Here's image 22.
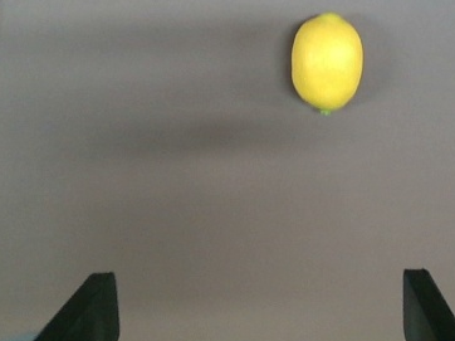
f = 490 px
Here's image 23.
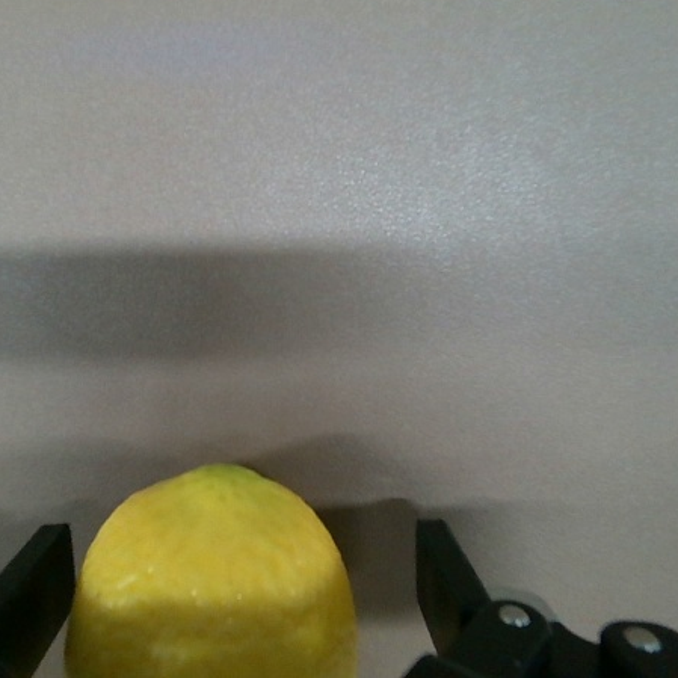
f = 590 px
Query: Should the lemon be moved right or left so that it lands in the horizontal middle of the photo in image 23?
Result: right
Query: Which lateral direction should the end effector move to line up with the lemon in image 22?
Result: right
